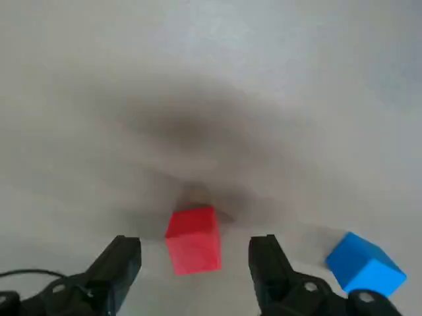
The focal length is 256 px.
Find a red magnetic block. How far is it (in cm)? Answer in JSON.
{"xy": [193, 239], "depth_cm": 17.6}
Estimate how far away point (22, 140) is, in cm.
19.1
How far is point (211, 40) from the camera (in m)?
0.168
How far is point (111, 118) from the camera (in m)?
0.185
